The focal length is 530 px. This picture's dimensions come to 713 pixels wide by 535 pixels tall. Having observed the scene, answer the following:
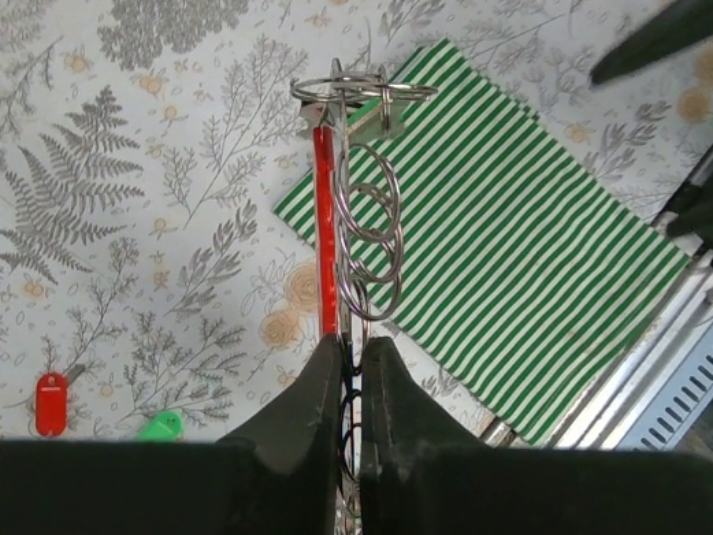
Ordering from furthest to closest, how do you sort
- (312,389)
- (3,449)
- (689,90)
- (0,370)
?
(689,90)
(0,370)
(312,389)
(3,449)

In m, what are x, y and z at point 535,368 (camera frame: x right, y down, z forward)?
(0.144, 0.081, 0.422)

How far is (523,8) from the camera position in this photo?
43.6cm

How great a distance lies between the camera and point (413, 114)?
41.4 cm

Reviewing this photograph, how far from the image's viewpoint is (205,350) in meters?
0.415

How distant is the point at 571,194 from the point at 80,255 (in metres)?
0.389

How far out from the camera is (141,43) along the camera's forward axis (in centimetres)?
41.9

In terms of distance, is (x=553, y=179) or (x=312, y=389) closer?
(x=312, y=389)

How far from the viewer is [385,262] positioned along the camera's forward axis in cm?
41.4

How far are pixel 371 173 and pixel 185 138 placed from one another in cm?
14.8

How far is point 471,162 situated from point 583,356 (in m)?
0.179

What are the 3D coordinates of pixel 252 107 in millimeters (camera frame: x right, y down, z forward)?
(-82, -126, 422)

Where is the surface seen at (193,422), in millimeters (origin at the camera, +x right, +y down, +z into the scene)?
(-127, 121, 413)

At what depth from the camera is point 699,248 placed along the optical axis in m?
0.440

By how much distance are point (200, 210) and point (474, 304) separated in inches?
8.96

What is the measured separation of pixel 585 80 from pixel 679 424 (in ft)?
0.976

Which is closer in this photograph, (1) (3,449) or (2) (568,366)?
(1) (3,449)

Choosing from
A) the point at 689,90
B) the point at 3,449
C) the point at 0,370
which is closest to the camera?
the point at 3,449

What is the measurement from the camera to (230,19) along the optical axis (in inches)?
16.67

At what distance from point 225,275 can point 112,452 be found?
0.394 metres

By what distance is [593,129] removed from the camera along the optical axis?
43.7 centimetres

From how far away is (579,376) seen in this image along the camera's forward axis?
42.1cm

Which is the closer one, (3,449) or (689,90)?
(3,449)
